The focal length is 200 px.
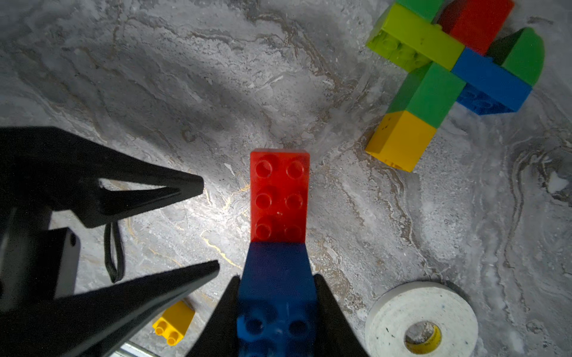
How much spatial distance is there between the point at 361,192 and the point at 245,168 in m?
0.120

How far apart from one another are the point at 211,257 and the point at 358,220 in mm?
163

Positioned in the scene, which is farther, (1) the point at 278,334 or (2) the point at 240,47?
(2) the point at 240,47

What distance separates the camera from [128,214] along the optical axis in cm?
13.0

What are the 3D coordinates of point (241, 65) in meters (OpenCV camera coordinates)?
(-0.032, -0.093, 0.182)

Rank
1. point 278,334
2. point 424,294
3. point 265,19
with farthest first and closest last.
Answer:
point 424,294 > point 265,19 > point 278,334

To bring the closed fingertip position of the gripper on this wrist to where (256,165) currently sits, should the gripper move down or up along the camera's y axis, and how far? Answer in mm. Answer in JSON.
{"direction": "up", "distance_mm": 55}

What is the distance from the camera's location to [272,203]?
106 millimetres

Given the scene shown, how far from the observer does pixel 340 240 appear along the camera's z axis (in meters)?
0.215

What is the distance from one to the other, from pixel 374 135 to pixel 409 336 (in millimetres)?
226

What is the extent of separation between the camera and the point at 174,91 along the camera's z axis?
188mm

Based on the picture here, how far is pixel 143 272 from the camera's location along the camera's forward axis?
22.6 centimetres

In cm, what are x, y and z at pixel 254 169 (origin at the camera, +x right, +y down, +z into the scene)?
(-1.2, -0.3, 10.5)

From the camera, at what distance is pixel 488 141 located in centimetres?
19.3

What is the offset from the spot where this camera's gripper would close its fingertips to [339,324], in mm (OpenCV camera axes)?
(20, -5, -29)

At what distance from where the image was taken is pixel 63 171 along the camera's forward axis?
0.093 m

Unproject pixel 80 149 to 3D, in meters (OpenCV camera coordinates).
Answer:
(-0.094, -0.011, 0.096)

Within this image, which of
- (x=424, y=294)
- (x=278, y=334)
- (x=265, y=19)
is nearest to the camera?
(x=278, y=334)

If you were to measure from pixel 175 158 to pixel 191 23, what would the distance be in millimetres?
115

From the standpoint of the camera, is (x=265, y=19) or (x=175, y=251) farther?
(x=175, y=251)

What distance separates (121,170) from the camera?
103 mm

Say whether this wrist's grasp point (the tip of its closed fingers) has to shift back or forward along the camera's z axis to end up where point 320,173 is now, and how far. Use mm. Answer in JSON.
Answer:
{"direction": "forward", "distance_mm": 106}

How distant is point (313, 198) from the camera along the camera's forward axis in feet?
0.677

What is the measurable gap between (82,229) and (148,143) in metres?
0.121

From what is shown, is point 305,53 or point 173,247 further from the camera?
point 173,247

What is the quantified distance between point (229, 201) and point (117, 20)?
181mm

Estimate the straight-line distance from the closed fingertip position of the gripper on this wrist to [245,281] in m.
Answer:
0.020
